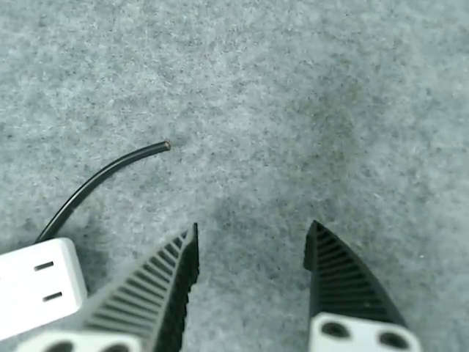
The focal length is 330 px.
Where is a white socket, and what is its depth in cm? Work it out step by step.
Location: (33, 286)
Edges: (23, 248), (46, 323)
Apparent size = √((46 − 23)² + (323 − 248)²) = 78 px
Actual size ≈ 2.7 cm
Distance = focal length × actual size ÷ apparent size = 330 × 2.7 ÷ 78 = 11.4 cm
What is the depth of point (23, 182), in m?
0.139
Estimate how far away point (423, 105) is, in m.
0.151
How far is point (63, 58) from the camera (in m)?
0.148
